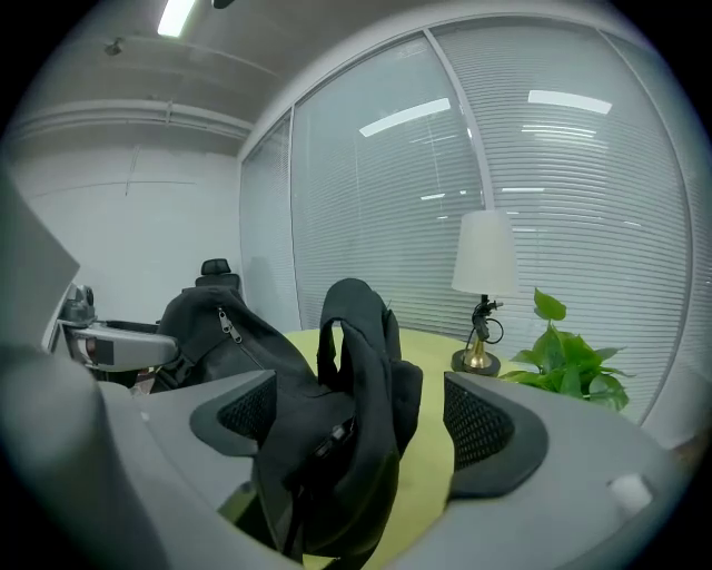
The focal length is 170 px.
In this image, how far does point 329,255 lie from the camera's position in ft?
3.03

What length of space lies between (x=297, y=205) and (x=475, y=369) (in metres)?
1.23

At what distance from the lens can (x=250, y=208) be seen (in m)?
1.49

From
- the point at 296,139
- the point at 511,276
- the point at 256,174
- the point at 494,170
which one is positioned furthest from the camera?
the point at 256,174

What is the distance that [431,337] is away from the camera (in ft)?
1.97

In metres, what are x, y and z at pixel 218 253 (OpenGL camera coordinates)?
(-1.639, 0.389, -1.657)

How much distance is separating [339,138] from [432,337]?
44.22 inches

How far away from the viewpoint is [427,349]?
0.53 meters

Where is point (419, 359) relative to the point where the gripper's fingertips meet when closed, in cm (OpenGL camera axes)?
(20.4, -17.3, -37.1)

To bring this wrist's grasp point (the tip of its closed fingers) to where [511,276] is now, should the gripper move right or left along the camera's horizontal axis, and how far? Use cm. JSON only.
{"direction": "right", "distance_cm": 32.9}

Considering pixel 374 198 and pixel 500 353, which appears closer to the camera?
pixel 500 353

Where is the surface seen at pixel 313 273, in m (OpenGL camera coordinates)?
(-0.267, 0.078, -1.020)

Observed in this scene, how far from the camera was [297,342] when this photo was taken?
659 millimetres

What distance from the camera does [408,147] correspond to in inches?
23.26

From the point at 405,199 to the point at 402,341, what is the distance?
0.57 meters

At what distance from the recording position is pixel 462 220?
1.160 feet

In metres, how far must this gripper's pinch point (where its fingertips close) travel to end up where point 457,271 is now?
0.37

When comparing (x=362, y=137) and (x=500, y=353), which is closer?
(x=500, y=353)

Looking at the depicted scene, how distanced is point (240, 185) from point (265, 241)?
42.57 inches

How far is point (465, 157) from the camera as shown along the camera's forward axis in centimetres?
47.8

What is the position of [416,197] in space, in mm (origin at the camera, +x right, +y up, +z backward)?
(247, 360, -618)

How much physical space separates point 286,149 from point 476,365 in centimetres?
169.6

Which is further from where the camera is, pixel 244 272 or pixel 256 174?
pixel 244 272

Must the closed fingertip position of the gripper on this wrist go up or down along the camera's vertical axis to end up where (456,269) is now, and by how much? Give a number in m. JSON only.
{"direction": "up", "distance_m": 0.092}

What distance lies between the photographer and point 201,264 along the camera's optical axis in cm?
153.8

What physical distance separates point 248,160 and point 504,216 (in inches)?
93.42

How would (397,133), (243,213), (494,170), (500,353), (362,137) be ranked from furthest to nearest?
(243,213), (362,137), (397,133), (500,353), (494,170)
